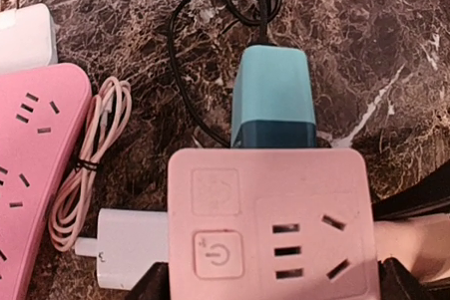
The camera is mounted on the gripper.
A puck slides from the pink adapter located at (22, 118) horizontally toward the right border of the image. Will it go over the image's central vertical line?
Yes.
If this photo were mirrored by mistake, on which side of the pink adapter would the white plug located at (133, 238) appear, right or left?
Left.
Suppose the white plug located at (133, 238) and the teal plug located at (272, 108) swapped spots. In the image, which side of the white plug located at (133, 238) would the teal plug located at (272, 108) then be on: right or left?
Left.
